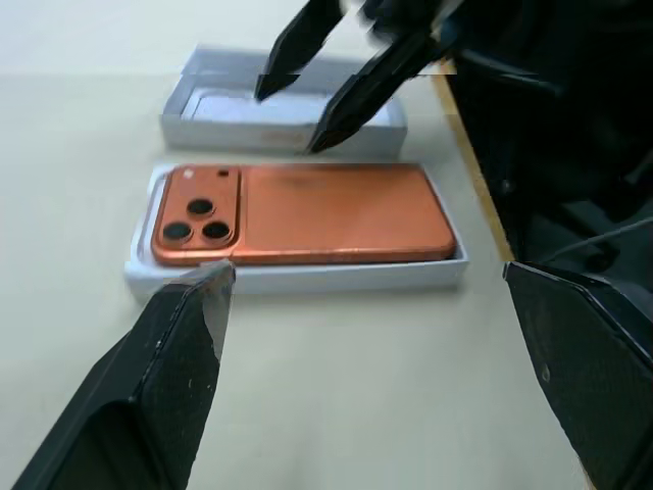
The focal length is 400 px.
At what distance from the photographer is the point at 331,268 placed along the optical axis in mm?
198

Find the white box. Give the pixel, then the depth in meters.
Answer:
[296,277], 0.198 meters

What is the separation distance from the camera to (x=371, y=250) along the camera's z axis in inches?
8.01

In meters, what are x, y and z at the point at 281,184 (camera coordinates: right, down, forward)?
(-0.026, -0.036, 0.229)

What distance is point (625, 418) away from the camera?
6.1 centimetres

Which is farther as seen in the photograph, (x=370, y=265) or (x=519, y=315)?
(x=370, y=265)

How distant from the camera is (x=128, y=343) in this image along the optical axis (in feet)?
0.21

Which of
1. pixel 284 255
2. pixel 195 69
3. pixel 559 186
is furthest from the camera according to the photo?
pixel 559 186

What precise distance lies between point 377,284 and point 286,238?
52 millimetres

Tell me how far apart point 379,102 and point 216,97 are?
15.2 cm

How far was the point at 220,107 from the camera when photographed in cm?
31.0

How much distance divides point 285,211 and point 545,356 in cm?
15.5

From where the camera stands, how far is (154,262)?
19.3 centimetres

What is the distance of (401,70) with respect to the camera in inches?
8.62

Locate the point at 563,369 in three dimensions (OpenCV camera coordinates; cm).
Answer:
(4.5, 2.3, 7.6)

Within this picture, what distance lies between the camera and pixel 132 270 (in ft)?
0.62

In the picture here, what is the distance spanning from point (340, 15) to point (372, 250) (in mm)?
153

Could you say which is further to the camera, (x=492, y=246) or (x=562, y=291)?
(x=492, y=246)
